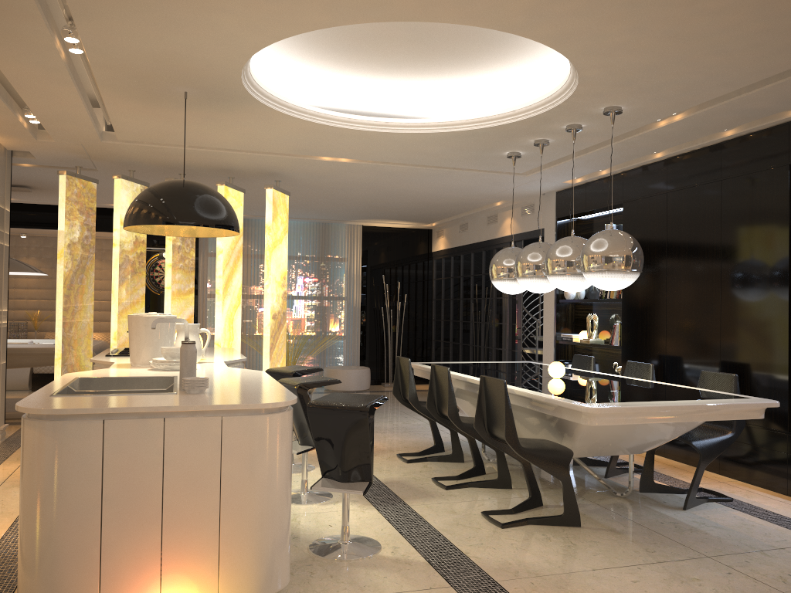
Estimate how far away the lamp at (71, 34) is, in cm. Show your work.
Endpoints: (68, 21), (77, 43)
Real size: about 12.8 cm
Size in pixels = sqrt((77 - 68)^2 + (43 - 21)^2) = 24 px
Focal length: about 690 px
Distance = focal length * real size / size in pixels = 690 * 12.8 / 24 = 368.0 cm
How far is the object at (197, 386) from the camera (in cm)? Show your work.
Endpoints: (182, 384), (208, 386)
Real size: about 11.4 cm
Size in pixels = sqrt((208 - 182)^2 + (386 - 384)^2) = 26 px
Distance = focal length * real size / size in pixels = 690 * 11.4 / 26 = 302.5 cm
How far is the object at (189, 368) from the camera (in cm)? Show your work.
Endpoints: (185, 340), (184, 390)
Real size: about 21.8 cm
Size in pixels = sqrt((185 - 184)^2 + (390 - 340)^2) = 50 px
Distance = focal length * real size / size in pixels = 690 * 21.8 / 50 = 300.8 cm
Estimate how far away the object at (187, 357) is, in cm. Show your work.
Endpoints: (188, 340), (188, 377)
Real size: about 16.8 cm
Size in pixels = 377 - 340 = 37 px
Distance = focal length * real size / size in pixels = 690 * 16.8 / 37 = 313.3 cm
